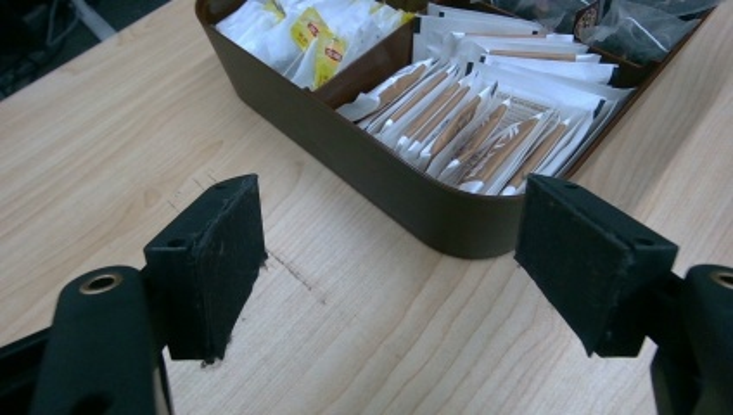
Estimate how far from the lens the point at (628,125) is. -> 0.234 m
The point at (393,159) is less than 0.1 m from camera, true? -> No
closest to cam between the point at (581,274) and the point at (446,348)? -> The point at (581,274)
